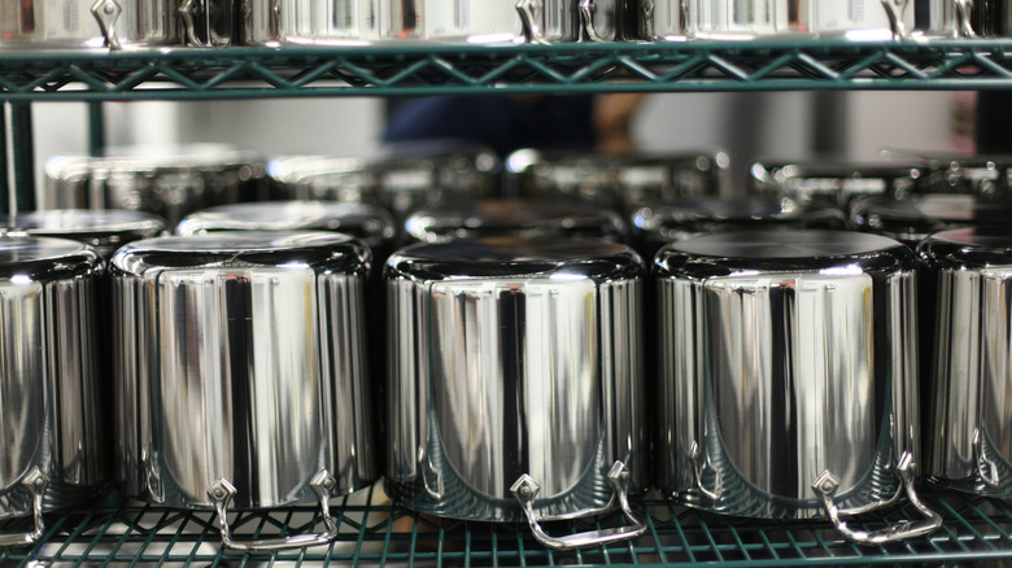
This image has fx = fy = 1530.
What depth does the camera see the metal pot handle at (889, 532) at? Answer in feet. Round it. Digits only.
4
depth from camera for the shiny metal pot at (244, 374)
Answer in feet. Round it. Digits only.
4
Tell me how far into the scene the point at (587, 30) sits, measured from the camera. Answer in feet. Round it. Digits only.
4
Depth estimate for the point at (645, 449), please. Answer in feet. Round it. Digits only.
5
